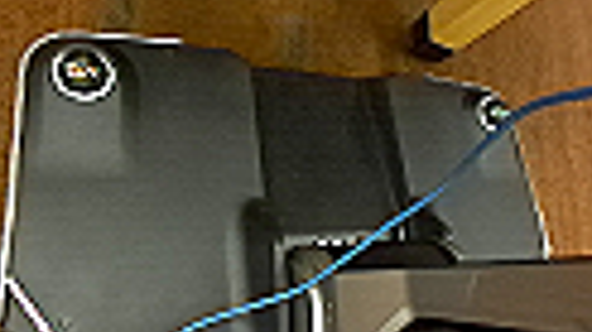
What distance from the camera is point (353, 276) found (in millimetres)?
333

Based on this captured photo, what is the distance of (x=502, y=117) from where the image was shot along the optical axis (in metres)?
0.63

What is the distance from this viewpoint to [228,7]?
2.763 feet

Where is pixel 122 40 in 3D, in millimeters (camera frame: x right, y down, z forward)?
(-180, -130, 473)

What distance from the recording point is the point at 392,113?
58.2 centimetres

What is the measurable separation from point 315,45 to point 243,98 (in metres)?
0.45

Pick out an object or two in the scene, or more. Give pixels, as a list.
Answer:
- blue cable (315, 281)

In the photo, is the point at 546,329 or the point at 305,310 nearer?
the point at 546,329

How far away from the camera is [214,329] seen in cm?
39.5

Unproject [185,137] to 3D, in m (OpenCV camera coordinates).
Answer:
(-0.113, -0.029, 0.460)

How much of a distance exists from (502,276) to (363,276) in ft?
0.38

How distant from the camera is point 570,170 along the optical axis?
1.13 meters

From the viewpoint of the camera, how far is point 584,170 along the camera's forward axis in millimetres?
1155

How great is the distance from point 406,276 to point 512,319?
7.8cm

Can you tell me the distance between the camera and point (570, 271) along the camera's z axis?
0.622 feet

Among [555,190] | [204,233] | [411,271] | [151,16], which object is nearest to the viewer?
[411,271]

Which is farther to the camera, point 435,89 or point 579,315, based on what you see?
point 435,89

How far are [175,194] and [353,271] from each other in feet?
0.65
